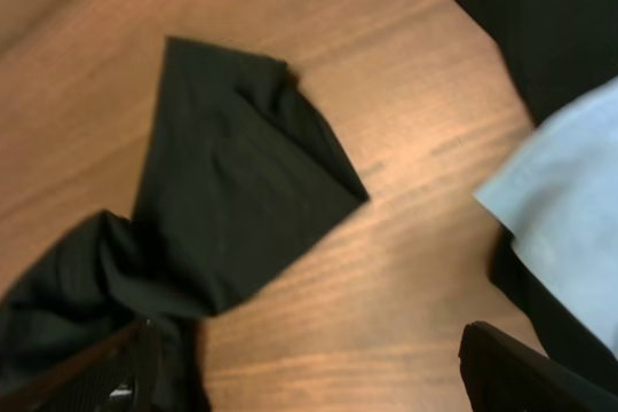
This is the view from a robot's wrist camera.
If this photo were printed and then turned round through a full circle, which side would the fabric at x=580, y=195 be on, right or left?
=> right
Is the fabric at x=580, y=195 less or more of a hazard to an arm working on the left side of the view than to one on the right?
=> less
